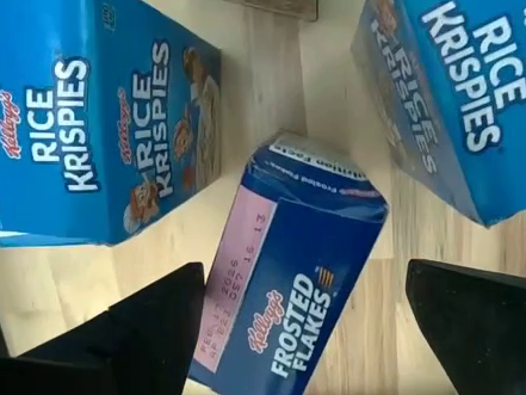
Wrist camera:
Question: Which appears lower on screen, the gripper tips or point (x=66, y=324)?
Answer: point (x=66, y=324)

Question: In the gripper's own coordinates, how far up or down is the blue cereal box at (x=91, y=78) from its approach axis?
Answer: 5.4 centimeters up

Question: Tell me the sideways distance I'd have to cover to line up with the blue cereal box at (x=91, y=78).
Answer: 5.6 centimeters left

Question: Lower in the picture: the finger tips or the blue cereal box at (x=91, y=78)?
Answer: the finger tips

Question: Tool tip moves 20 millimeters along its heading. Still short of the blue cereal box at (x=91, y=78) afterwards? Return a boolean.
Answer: false

